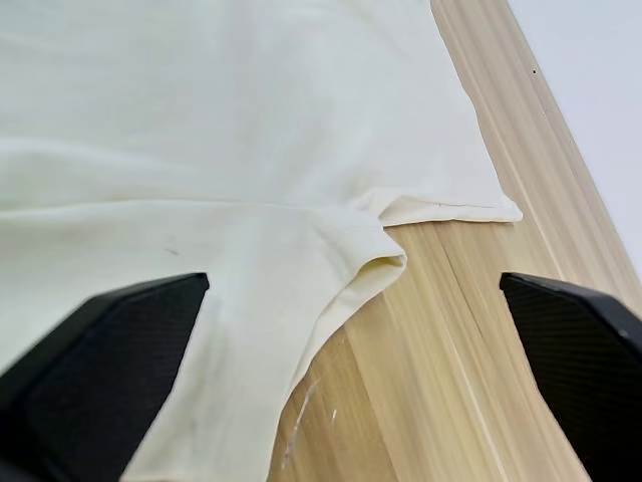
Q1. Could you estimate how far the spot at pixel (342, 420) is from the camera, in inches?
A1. That's 5.3 in.

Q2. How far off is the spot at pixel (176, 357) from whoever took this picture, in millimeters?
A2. Roughly 82 mm.

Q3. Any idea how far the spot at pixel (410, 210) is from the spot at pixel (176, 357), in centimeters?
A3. I'd say 17.4 cm.

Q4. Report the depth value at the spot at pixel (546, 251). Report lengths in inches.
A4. It's 12.5 in away.

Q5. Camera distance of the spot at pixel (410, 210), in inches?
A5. Roughly 8.3 in from the viewpoint.

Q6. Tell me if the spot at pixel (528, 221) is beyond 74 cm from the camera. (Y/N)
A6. N

